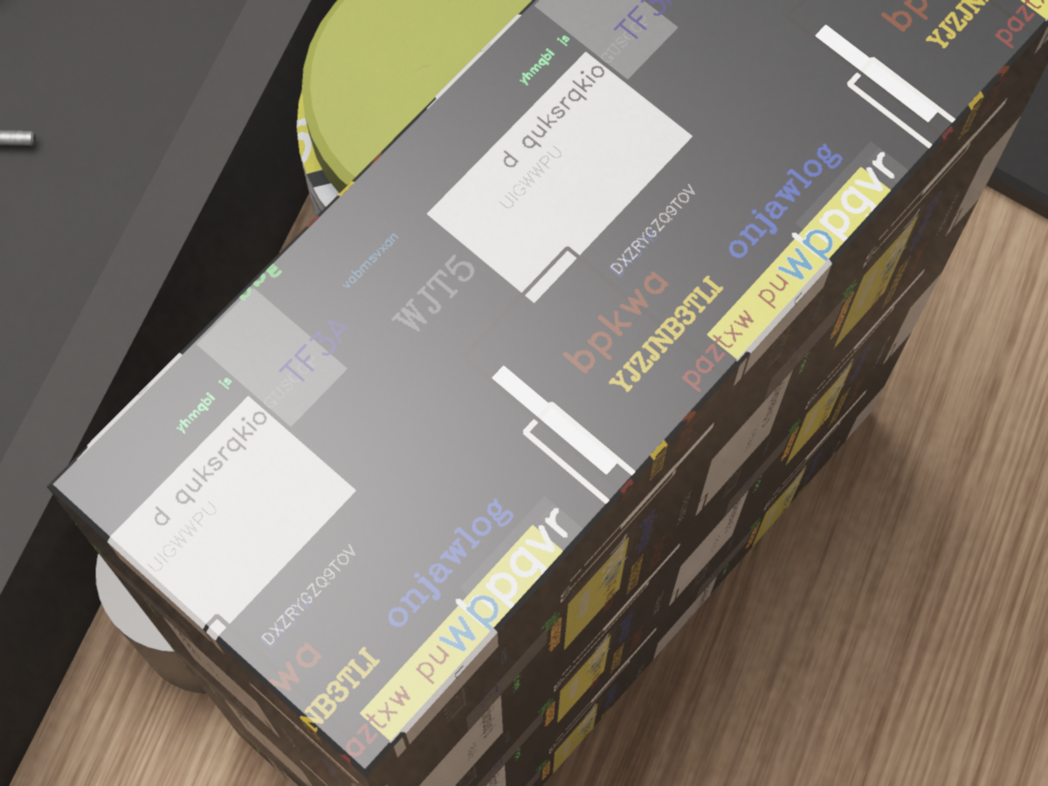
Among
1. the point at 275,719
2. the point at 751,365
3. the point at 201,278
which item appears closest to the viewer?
the point at 751,365

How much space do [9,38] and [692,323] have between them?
1.050 feet

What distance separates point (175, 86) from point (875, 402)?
0.673 feet

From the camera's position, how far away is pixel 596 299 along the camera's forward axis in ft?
1.039

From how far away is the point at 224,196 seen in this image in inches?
19.45

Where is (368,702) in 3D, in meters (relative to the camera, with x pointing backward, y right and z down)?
(-0.298, -0.022, 0.044)

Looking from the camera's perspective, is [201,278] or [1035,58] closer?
[1035,58]

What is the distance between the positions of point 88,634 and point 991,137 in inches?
10.55

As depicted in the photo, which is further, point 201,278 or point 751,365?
point 201,278

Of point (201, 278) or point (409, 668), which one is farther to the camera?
point (201, 278)

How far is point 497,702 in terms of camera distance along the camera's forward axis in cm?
35.1

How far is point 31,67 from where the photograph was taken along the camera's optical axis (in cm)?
57.3

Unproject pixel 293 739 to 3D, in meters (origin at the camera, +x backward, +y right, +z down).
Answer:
(-0.354, -0.039, 0.058)

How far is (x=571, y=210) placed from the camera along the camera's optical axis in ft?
1.055

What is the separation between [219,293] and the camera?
1.710 ft

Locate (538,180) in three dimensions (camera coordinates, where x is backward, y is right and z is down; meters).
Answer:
(-0.323, 0.002, -0.032)

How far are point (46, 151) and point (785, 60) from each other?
11.41 inches

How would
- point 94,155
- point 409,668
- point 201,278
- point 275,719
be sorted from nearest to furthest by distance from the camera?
point 409,668 → point 275,719 → point 201,278 → point 94,155

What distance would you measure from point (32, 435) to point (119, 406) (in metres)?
0.023

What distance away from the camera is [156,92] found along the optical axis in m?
0.571

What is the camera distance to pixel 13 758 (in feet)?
1.670

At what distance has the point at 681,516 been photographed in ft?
1.245

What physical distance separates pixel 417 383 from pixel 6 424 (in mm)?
256
